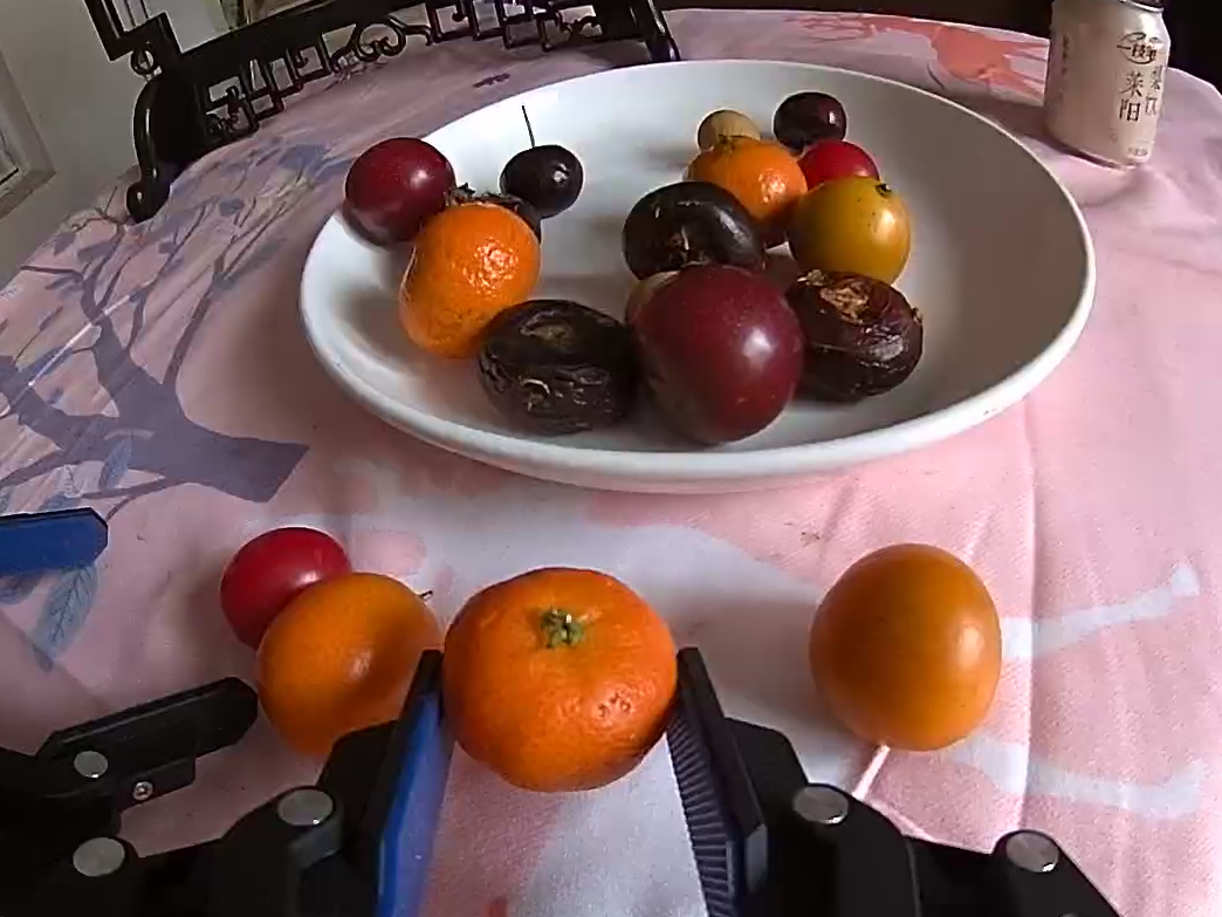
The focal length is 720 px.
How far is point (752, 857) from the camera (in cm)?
6.9
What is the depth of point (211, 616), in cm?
17.7
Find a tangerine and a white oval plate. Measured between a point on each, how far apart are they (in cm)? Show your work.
Tangerine: at (560, 672), depth ≈ 10.0 cm
White oval plate: at (1001, 271), depth ≈ 18.9 cm
Offset in the image plane ≈ 16.6 cm
Depth offset = 18.9 − 10.0 = 8.9 cm
Total distance = √(offset in the image plane² + depth offset²) = √(16.6² + 8.9²) = 18.8 cm
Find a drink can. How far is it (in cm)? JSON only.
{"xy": [1105, 75], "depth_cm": 22.4}
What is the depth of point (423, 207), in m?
0.237
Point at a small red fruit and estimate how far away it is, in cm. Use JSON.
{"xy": [286, 561], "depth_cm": 15.4}
